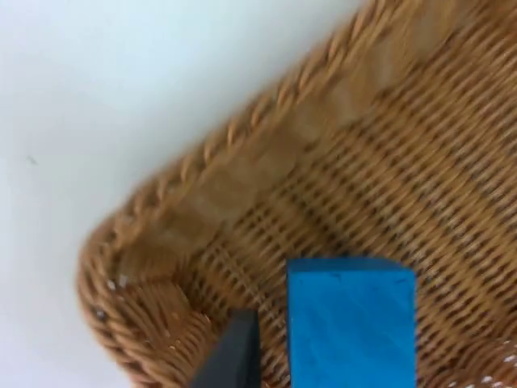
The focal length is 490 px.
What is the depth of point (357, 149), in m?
0.248
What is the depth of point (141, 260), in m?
0.210
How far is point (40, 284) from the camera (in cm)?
25.5
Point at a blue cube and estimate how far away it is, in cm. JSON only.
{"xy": [350, 305], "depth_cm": 19.5}
